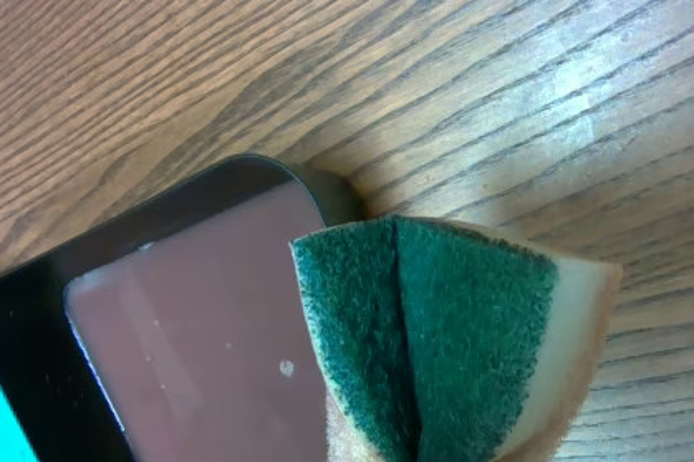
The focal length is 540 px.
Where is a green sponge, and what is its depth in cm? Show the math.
Pixel: (433, 322)
Edge pixels: (387, 461), (459, 225)
Size in pixels = √((459 - 387)² + (461 - 225)²) = 247 px
Physical size ≈ 3.9 cm
Distance from the camera = focal length · physical size / size in pixels = 540 · 3.9 / 247 = 8.5 cm
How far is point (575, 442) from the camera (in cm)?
19.7
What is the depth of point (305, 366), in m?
0.225
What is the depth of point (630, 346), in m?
0.182
